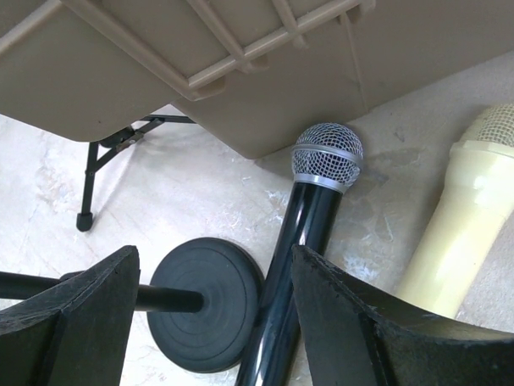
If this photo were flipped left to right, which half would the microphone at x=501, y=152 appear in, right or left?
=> left
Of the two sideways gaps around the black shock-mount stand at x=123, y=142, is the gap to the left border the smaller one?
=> yes
